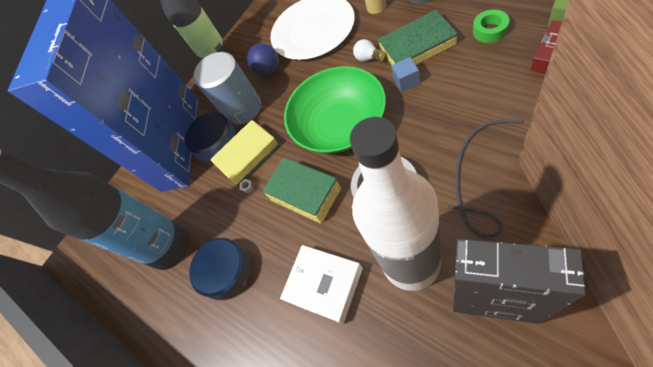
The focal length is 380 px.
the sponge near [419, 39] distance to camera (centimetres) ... 63.7
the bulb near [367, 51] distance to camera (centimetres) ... 65.1
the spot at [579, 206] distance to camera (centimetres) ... 39.6
